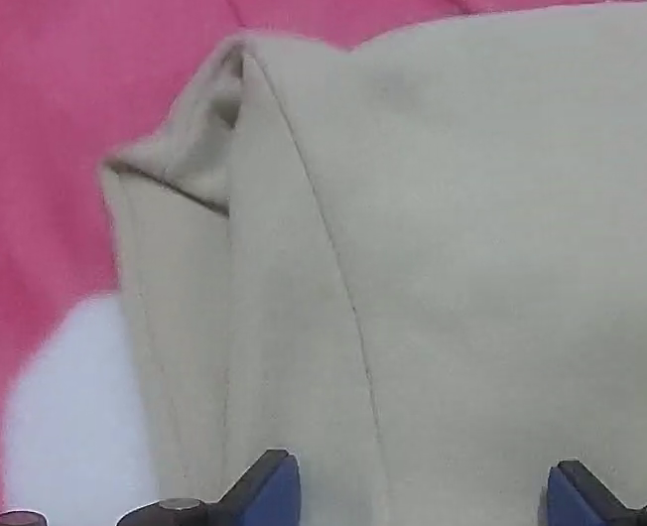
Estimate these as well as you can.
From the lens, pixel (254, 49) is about 20.4cm away.
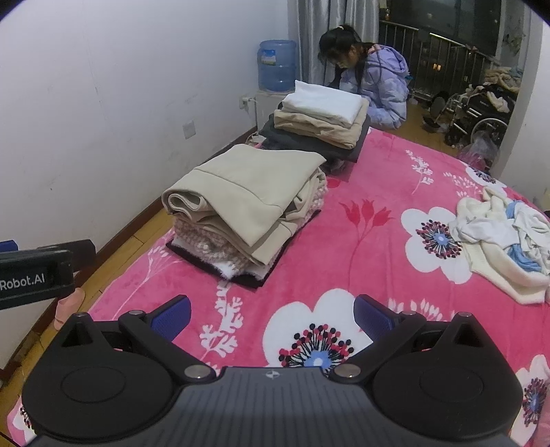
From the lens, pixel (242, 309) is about 42.0cm away.
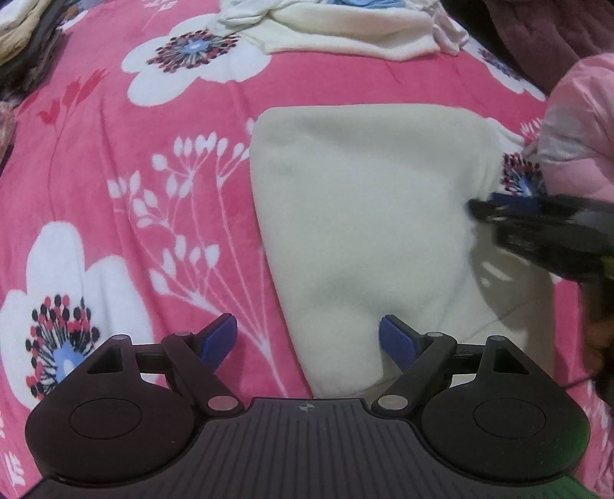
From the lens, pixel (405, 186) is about 18.5cm away.
